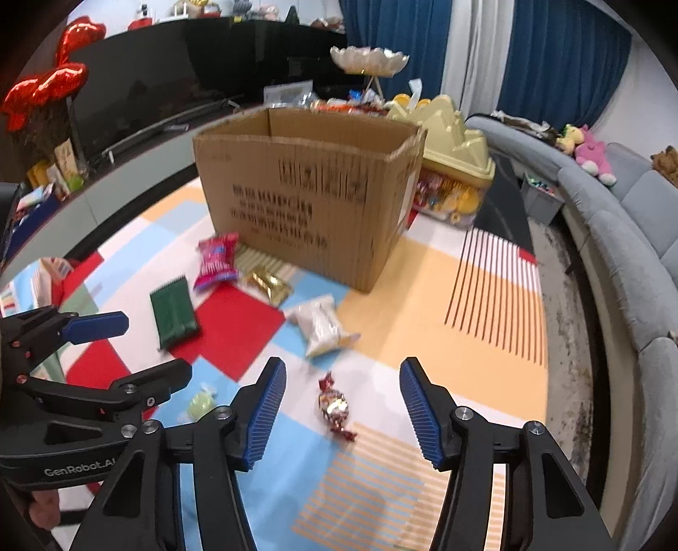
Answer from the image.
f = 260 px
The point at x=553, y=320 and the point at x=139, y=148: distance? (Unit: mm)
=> Best guess: 2108 millimetres.
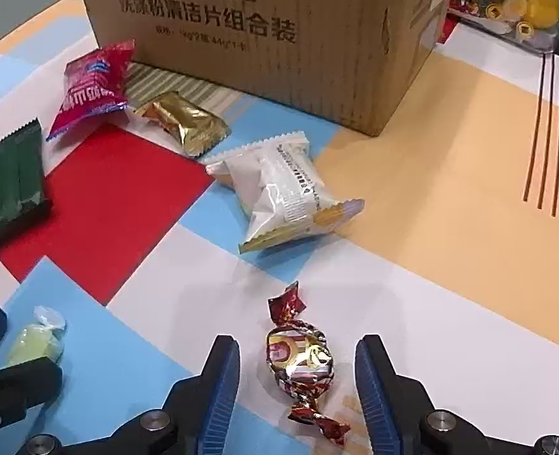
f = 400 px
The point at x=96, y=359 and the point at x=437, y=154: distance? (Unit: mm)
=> Best guess: 194 millimetres.
